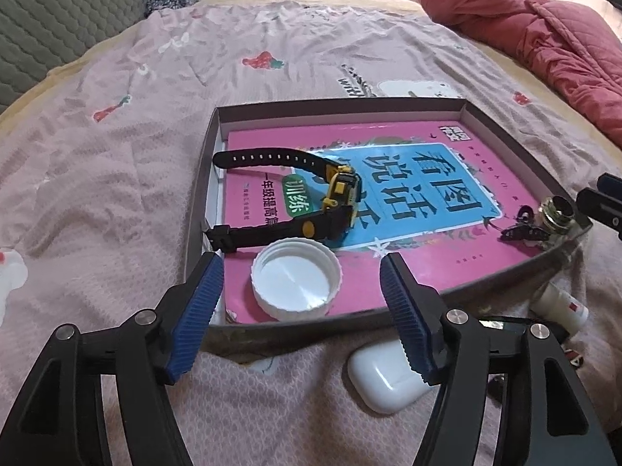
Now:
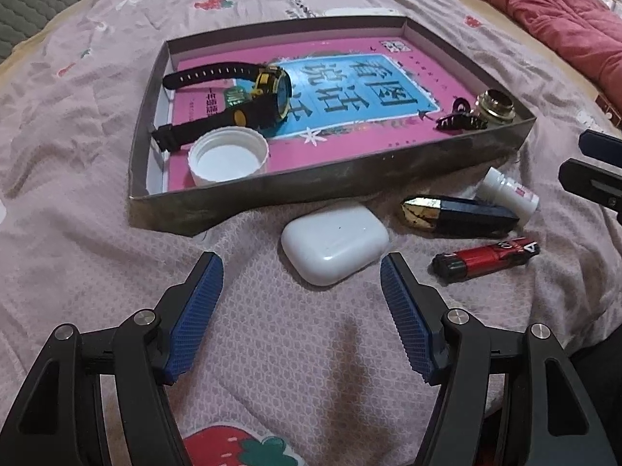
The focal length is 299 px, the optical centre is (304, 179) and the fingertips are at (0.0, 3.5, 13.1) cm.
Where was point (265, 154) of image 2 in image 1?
[337, 278]
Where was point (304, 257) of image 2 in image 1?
[372, 388]
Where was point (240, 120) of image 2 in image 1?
[308, 231]
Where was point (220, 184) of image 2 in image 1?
[293, 320]
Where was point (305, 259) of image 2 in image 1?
[373, 391]
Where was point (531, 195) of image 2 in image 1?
[582, 308]
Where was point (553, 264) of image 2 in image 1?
[593, 375]
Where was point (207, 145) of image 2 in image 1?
[270, 256]
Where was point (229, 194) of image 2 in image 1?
[304, 330]
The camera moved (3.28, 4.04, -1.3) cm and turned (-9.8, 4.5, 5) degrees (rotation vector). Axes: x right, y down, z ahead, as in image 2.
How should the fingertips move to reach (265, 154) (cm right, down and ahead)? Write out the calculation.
In image 1: (337, 278)
Lens distortion: small
Corrected for the turn = (337, 278) rotated by (9.8, -4.5, -5) degrees = (318, 221)
Shift in y = 221 - 154 = 67 px
Pixels from centre = 221 - 179 = 42 px
Depth = (focal length × move down - pixels from centre × move ahead) / shift = (299 × 4.04 - 42 × (-1.3)) / 67 = (1207.96 - (-54.6)) / 67 = 1262.56 / 67 = 18.8 cm
Right of the camera = (x - centre x) × depth / focal length = (265 - 304) × 18.8 / 299 = -2.5 cm
Down from the camera = (y - centre y) × depth / focal length = (154 - 179) × 18.8 / 299 = -1.6 cm
From the fingertips = (right, down, depth) - fingertips = (-2.5, -1.6, 18.8) - (0.0, 3.5, 13.1) = (-2.5, -5.1, 5.7) cm
Between the fingers? no
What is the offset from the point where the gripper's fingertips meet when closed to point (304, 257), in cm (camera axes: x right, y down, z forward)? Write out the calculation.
In image 1: (372, 388)
Lens distortion: too large to triangulate
Depth by eye ≈ 15.1 cm
Right of the camera = (x - centre x) × depth / focal length = (304 - 304) × 15.1 / 299 = 0.0 cm
Down from the camera = (y - centre y) × depth / focal length = (257 - 179) × 15.1 / 299 = 3.9 cm
From the fingertips = (right, down, depth) - fingertips = (0.0, 3.9, 15.1) - (0.0, 3.5, 13.1) = (0.0, 0.4, 2.0) cm
Between the fingers? no
